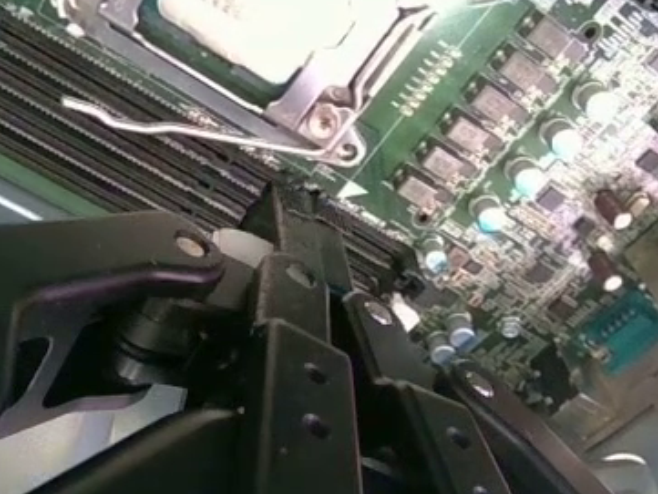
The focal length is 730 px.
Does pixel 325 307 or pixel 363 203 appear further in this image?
pixel 363 203

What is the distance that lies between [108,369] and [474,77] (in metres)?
0.13

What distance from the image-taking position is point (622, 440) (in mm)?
229

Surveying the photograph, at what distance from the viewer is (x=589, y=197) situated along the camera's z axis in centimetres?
22.0

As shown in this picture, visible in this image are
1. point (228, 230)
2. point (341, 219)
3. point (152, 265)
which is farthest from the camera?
point (341, 219)

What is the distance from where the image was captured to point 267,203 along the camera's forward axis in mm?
150

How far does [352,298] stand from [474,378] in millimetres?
24

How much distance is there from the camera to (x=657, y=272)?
0.22m

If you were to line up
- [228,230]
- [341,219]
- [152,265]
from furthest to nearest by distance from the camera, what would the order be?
[341,219] > [228,230] > [152,265]

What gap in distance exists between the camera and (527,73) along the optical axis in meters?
0.19

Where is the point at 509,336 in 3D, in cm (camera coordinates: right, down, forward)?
(5.8, 2.9, 24.4)

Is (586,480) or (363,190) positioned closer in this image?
(586,480)

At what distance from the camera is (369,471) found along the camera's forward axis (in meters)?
0.09

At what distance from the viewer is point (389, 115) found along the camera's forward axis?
0.661 ft

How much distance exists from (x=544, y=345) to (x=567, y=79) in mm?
93

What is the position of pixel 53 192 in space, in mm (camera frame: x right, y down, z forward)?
(-81, -16, 205)

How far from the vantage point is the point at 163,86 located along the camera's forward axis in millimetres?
192

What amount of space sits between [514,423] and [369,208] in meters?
0.11

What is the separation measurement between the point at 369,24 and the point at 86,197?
0.09 meters

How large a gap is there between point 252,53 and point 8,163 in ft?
0.26

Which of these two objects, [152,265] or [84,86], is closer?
[152,265]

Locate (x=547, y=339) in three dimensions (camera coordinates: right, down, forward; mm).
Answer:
(72, 31, 249)

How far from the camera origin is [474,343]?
0.809 feet
